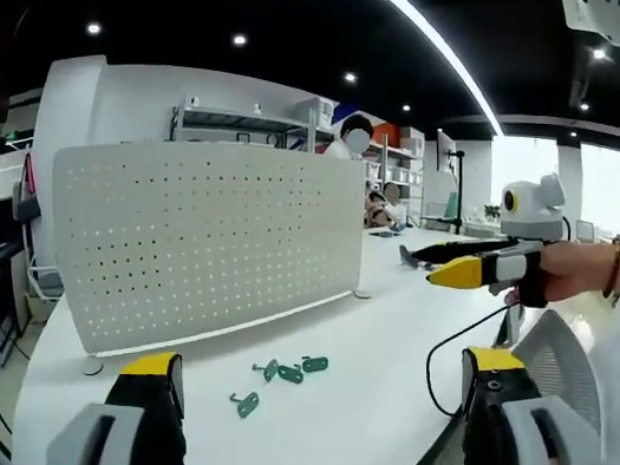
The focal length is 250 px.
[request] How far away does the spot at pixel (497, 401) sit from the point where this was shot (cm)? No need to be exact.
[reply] It's about 5 cm away.
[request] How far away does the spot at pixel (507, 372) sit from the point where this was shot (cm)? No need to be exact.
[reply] It's about 6 cm away.
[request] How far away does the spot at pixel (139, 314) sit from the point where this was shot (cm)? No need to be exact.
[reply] It's about 36 cm away.
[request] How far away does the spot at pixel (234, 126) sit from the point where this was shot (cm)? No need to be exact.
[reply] It's about 262 cm away.
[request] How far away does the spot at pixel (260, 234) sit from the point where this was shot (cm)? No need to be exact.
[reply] It's about 49 cm away.
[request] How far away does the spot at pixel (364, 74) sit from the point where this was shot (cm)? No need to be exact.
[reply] It's about 319 cm away.
